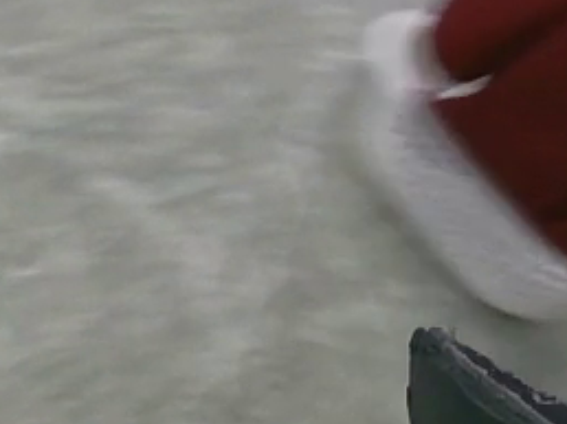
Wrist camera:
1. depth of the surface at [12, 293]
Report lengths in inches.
17.5
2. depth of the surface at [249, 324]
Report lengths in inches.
19.6
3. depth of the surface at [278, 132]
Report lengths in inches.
24.7
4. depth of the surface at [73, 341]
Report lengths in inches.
17.3
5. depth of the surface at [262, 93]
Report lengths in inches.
25.6
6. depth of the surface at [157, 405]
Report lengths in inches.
17.2
